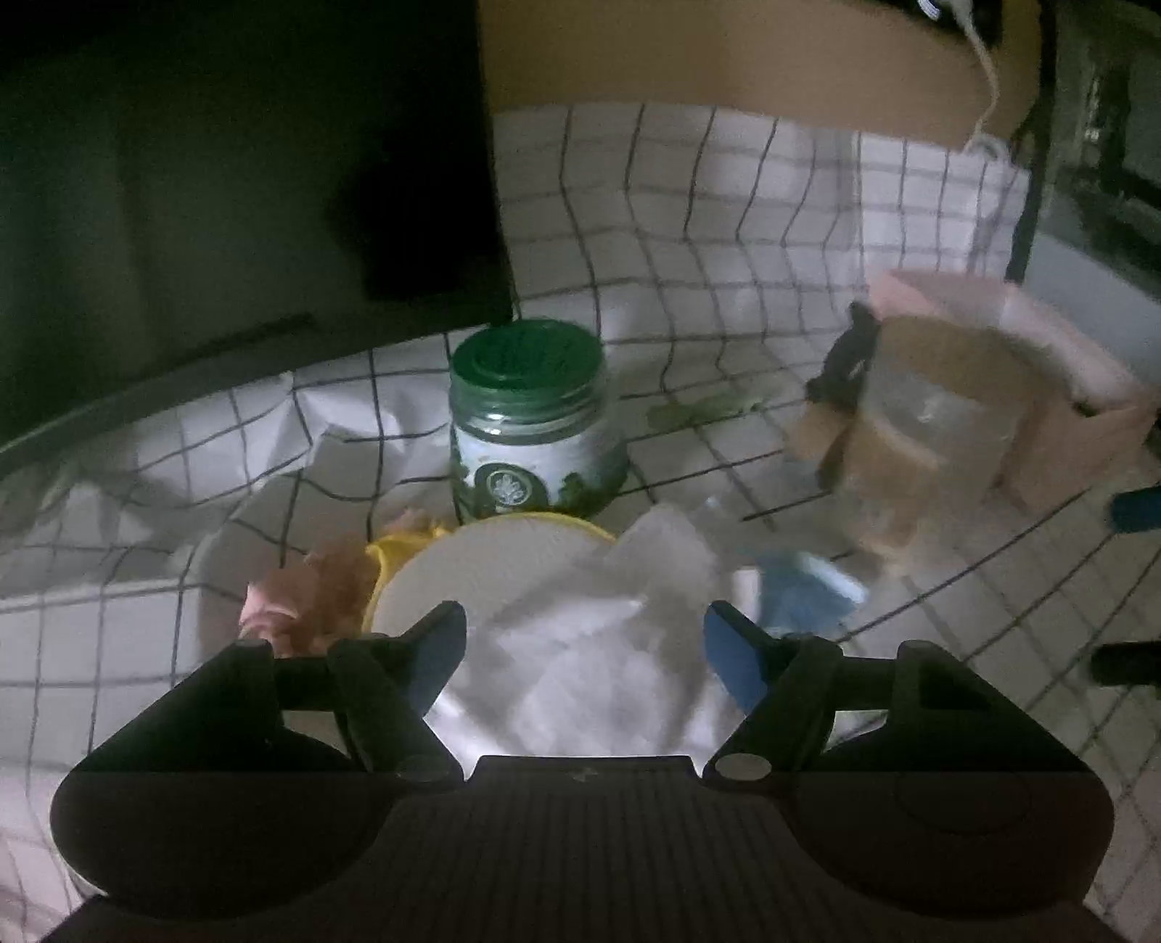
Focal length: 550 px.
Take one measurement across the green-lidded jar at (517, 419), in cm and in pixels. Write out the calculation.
Actual size ≈ 6.9 cm
Edges: (451, 422), (614, 416)
Apparent size = sqrt((614 - 451)^2 + (422 - 416)^2) = 163 px
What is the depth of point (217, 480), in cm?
27.5
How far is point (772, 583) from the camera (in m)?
0.211
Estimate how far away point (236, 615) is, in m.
0.181
